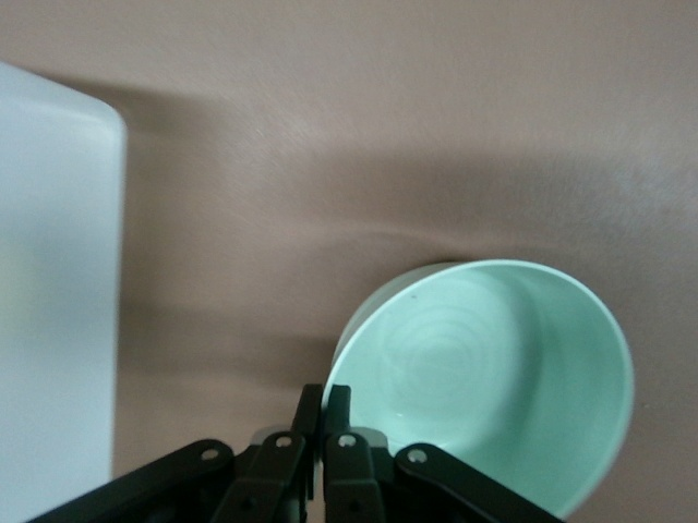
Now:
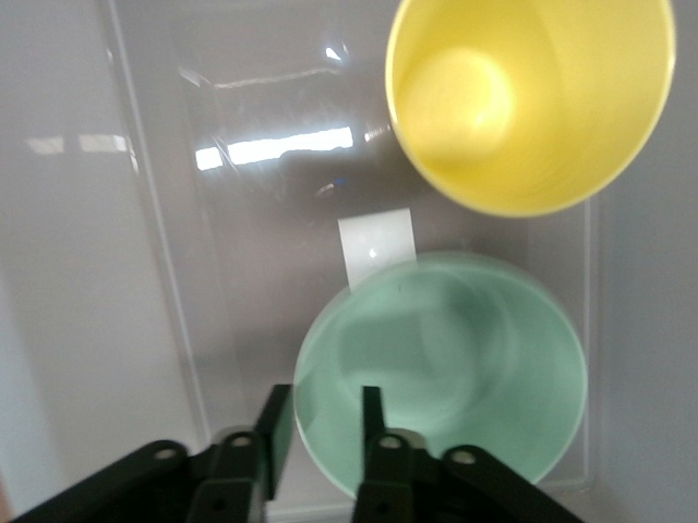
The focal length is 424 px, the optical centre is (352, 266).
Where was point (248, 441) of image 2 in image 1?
on the gripper
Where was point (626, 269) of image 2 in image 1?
[135, 453]
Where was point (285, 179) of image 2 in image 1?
out of view
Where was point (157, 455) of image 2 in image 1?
on the gripper
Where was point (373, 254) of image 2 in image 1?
out of view
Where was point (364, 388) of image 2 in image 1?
on the gripper
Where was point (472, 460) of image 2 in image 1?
on the gripper
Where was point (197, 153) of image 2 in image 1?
out of view
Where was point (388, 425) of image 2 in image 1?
on the gripper
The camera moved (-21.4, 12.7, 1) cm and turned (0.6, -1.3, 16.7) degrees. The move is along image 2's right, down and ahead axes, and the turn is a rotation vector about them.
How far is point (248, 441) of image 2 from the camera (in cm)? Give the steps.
Match in image 1: it moves with the camera, so can't triangulate
Depth ≈ 11.7 cm
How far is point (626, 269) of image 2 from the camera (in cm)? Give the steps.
Match in image 1: (135, 453)
Lens distortion: small
Corrected for the turn = (135, 453) rotated by (-0.6, 1.3, -16.7) degrees = (209, 509)
Shift in x = 209 − 626 = -417 px
Pixels from centre = 209 − 352 = -143 px
Depth = (focal length × move right − pixels from centre × move ahead) ÷ shift = (424 × (-21.4) − (-143) × 1) ÷ (-417) = (-9073.6 − (-143)) ÷ (-417) = -8930.6 ÷ (-417) = 21.4 cm
